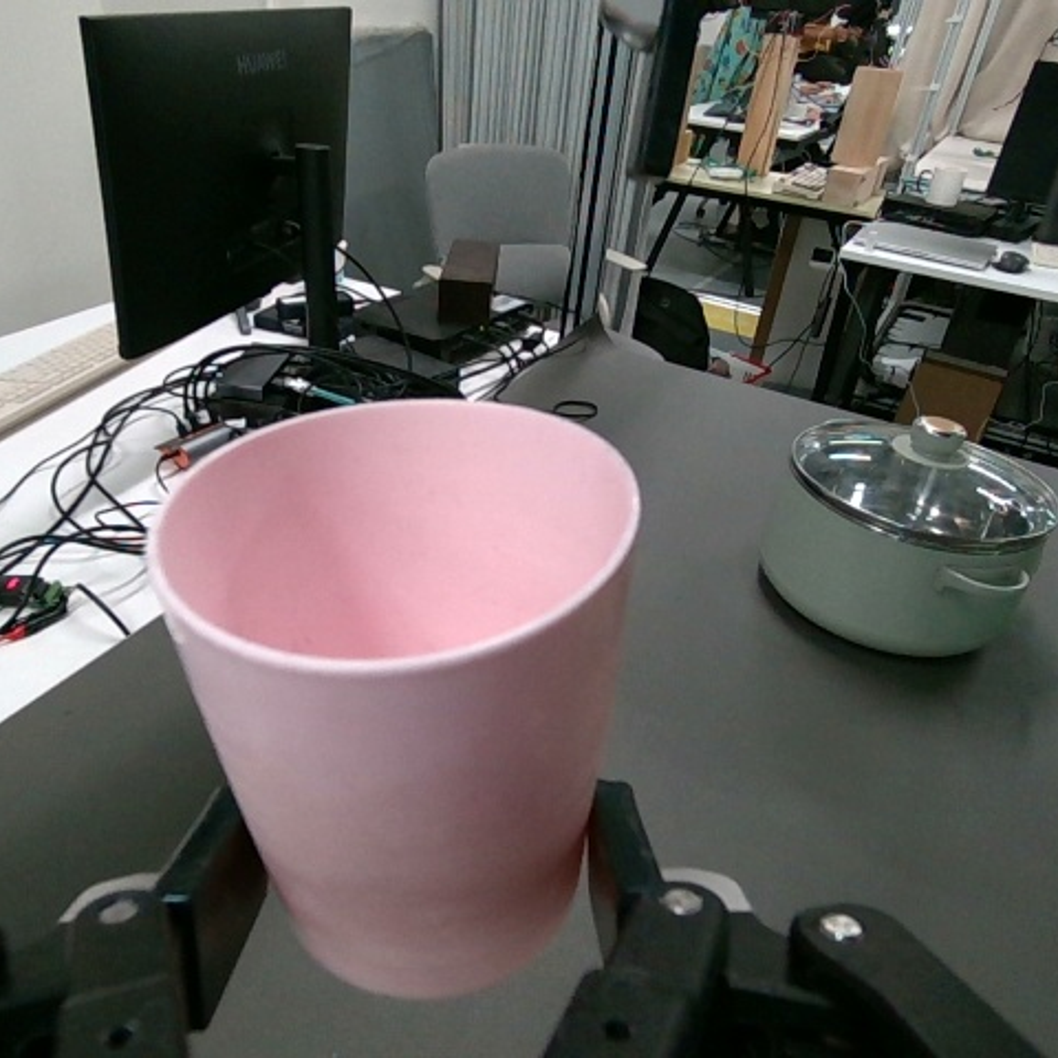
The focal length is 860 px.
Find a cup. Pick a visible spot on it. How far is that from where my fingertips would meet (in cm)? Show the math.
Where the fingertips would meet: pixel (427, 861), depth ≈ 16.4 cm
Cup: pixel (393, 578), depth ≈ 16.6 cm
Forward = object depth - fingertip depth = 16.6 - 16.4 = 0.2 cm
Right of the fingertips ≈ -0.7 cm
Down from the fingertips ≈ -5.4 cm
Total distance = sqrt(forward^2 + right^2 + down^2) = sqrt(0.2^2 + (-0.7)^2 + (-5.4)^2) = 5.4 cm
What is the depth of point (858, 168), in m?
2.294
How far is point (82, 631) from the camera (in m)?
0.756
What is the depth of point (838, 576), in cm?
75.8
